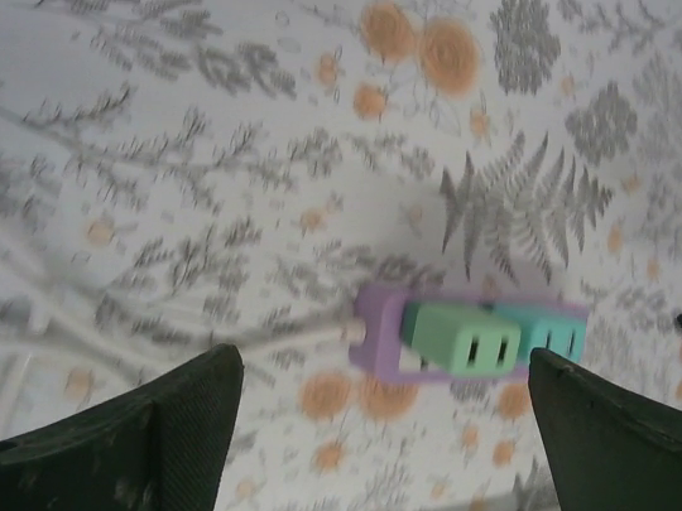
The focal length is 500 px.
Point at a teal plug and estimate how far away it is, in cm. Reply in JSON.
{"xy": [469, 342], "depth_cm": 22.2}
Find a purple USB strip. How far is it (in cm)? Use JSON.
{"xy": [382, 356], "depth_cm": 25.7}
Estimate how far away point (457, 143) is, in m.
0.293
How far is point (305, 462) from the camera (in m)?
0.280
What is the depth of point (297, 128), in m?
0.246
